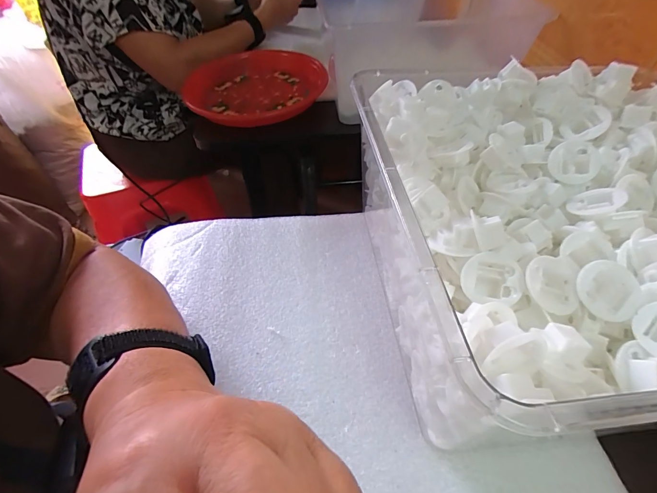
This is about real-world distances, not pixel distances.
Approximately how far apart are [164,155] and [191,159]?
59 millimetres

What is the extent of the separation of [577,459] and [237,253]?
31.7 centimetres

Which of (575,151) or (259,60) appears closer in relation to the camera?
(575,151)

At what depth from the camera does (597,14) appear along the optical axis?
405 millimetres

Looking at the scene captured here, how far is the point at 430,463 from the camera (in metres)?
0.238

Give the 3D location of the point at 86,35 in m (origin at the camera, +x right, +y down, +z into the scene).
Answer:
(-0.407, -0.355, 0.597)

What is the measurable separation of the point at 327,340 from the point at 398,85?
0.233 m

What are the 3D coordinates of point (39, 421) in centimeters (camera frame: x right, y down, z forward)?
(-19.9, 12.1, 24.3)

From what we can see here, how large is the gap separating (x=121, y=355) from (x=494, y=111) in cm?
33.6

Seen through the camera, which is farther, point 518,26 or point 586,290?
point 518,26

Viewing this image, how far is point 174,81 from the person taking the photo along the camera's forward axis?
64.1 cm

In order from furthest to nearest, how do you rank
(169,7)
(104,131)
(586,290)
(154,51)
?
(104,131), (169,7), (154,51), (586,290)

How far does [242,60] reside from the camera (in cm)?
64.8

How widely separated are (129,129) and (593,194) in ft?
2.700

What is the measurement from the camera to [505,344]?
0.516 ft

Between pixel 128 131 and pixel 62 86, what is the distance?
0.815 meters

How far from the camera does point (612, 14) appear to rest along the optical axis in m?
0.387

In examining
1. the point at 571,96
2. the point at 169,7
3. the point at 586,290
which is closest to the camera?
the point at 586,290

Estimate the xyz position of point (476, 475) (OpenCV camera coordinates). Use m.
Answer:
(0.097, 0.151, 0.233)

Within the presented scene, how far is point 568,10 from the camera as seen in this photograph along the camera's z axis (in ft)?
1.467

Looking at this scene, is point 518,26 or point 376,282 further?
point 518,26

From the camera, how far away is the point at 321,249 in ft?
1.201

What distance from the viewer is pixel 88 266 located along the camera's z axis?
26.4cm
